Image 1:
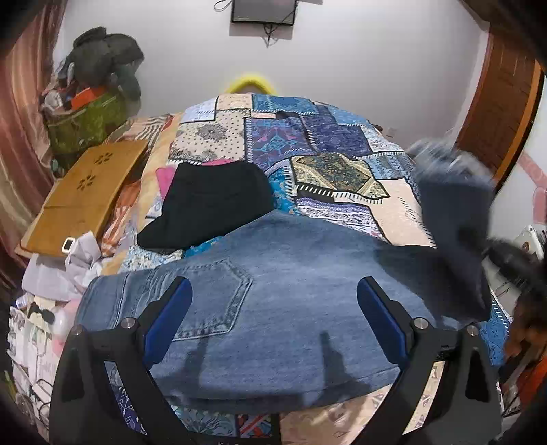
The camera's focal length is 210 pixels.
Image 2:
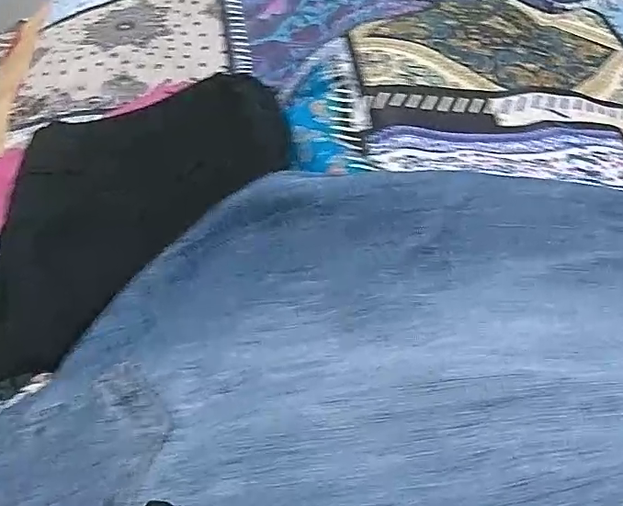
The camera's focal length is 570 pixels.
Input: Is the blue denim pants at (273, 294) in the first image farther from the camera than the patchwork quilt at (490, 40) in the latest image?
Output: no
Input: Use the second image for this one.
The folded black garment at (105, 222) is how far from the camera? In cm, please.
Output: 36.1
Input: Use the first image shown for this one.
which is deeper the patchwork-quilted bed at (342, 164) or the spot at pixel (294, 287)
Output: patchwork-quilted bed at (342, 164)
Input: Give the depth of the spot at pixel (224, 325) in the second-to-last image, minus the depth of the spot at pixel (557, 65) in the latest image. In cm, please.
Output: -19.4
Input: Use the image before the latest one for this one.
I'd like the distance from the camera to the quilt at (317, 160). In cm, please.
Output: 48.7
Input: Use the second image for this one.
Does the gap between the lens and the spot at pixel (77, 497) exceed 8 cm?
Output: yes
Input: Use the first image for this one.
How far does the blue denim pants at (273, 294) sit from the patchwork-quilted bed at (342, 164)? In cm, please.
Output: 41.7
